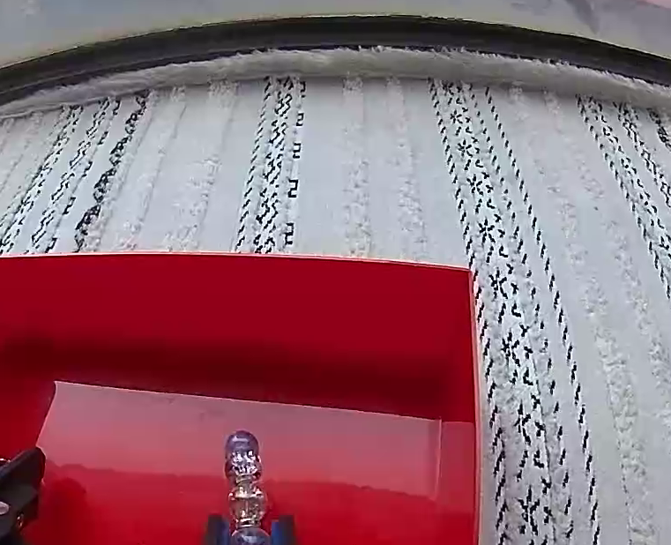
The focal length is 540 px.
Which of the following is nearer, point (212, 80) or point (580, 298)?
point (580, 298)

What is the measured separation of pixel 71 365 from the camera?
0.21 m

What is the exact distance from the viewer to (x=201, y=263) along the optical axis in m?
0.17

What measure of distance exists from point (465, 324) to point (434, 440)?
50 mm

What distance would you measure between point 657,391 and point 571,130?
185 mm

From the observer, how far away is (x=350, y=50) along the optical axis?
34.1 centimetres

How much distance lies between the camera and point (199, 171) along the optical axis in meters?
0.29

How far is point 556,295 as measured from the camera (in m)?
0.23

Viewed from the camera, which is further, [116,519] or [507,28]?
[507,28]

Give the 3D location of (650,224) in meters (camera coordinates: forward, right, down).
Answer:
(0.266, 0.175, -0.035)

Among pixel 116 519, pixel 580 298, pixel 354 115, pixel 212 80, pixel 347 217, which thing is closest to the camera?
pixel 116 519

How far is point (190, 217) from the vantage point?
0.27 meters

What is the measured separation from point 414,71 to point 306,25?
3.25 inches

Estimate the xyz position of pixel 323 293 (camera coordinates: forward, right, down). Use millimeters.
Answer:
(179, -4, 7)

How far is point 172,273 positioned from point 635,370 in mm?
190

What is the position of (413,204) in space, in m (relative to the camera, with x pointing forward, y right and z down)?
(0.268, 0.039, -0.035)

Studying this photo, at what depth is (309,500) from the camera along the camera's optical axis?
0.561 ft

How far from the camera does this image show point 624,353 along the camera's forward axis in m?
0.21

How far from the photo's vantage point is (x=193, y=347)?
0.20 metres

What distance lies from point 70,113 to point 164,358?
0.24 metres

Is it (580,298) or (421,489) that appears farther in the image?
(580,298)

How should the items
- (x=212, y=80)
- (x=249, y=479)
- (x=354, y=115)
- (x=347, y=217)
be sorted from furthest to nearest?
(x=212, y=80), (x=354, y=115), (x=347, y=217), (x=249, y=479)

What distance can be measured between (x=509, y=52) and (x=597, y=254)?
0.560 feet
